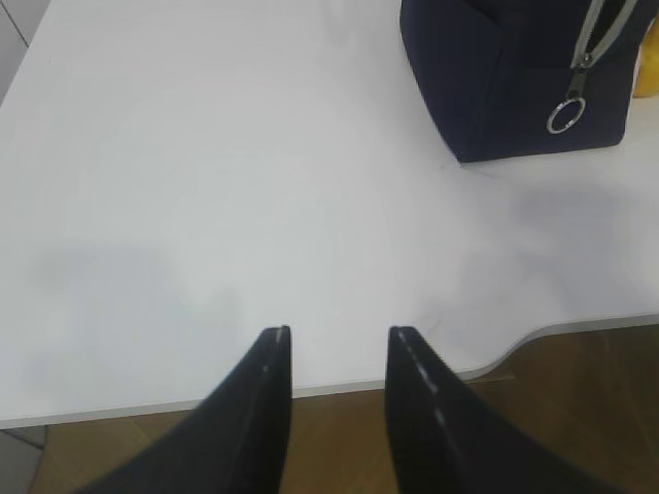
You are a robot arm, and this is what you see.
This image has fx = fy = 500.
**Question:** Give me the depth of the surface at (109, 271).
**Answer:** around 32.2 centimetres

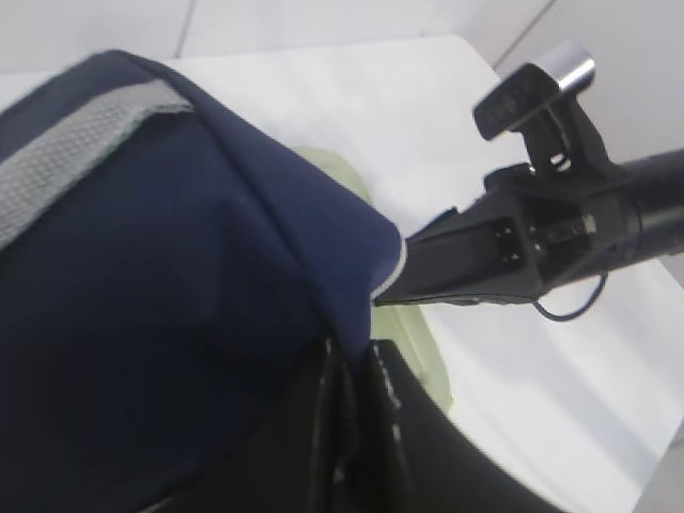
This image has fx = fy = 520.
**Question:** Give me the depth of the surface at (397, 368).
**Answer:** around 10.0 centimetres

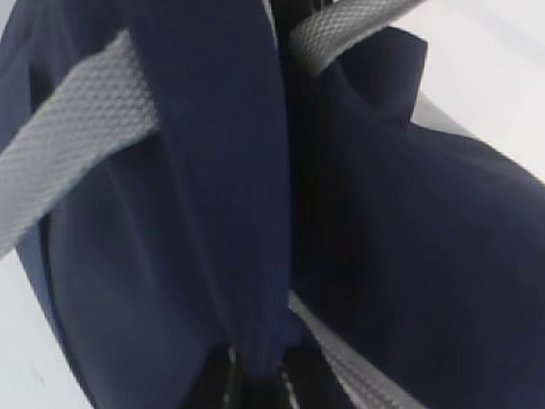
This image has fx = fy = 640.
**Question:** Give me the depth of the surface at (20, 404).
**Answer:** around 31.7 centimetres

